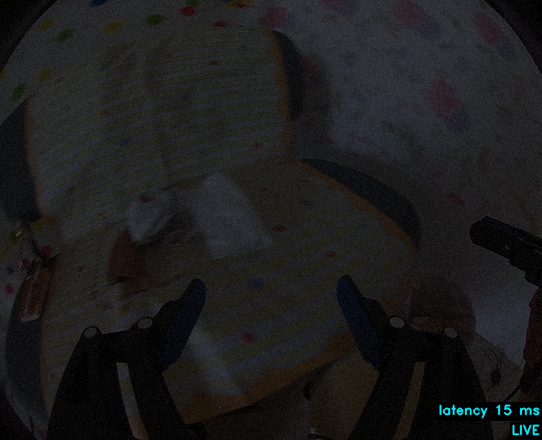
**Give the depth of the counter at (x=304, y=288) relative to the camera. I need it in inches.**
8.4 inches

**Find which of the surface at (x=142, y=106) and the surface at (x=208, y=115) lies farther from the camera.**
The surface at (x=208, y=115)

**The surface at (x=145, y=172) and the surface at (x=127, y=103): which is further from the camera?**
The surface at (x=145, y=172)

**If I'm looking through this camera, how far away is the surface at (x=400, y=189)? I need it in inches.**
22.9 inches

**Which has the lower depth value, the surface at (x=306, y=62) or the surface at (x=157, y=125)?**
The surface at (x=157, y=125)

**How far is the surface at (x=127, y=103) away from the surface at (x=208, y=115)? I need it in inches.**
6.4 inches

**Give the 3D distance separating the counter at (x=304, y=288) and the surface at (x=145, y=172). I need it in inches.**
13.5 inches

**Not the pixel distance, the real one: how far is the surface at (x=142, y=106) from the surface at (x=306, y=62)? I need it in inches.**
23.5 inches

